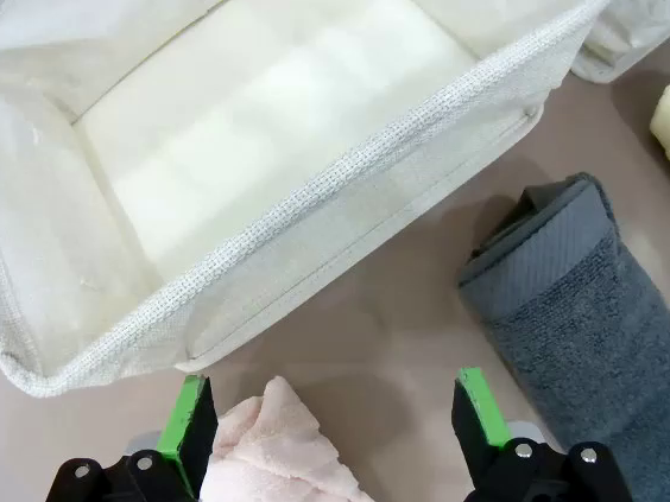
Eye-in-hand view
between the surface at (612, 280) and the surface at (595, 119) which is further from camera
The surface at (595, 119) lies farther out.
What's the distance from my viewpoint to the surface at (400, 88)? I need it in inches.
The camera is 9.8 in from the surface at (400, 88).
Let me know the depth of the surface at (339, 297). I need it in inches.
9.5 in, roughly.
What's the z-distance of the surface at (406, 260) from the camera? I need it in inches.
That's 9.5 in.
